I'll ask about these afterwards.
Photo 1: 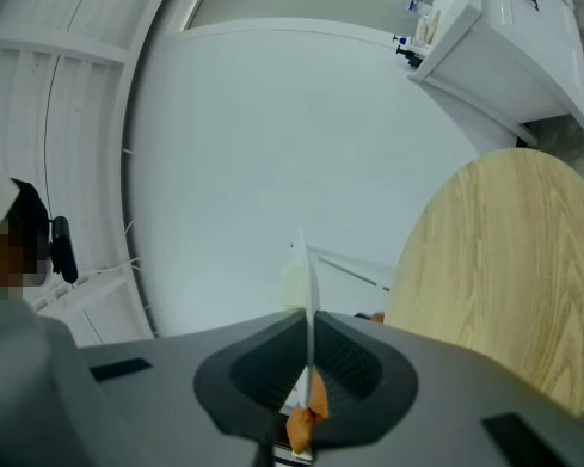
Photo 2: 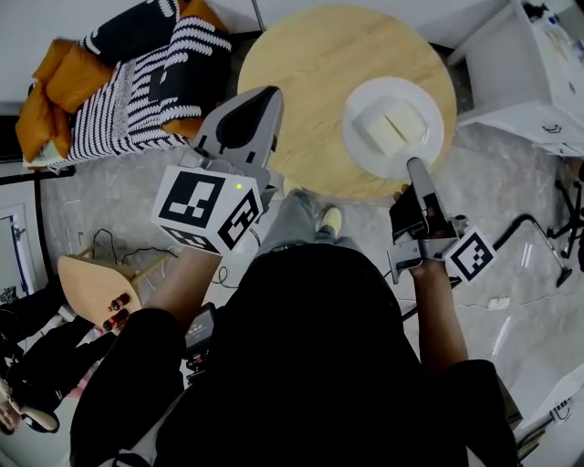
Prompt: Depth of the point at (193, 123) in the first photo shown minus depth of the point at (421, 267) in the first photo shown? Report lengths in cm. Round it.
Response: approximately 58 cm

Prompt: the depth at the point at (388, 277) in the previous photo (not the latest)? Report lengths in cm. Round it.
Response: approximately 91 cm

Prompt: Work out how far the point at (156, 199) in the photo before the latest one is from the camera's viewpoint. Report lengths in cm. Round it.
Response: approximately 125 cm

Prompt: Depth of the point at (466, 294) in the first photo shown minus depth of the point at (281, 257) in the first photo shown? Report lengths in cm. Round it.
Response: approximately -86 cm

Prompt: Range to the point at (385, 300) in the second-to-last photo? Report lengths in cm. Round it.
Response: approximately 97 cm

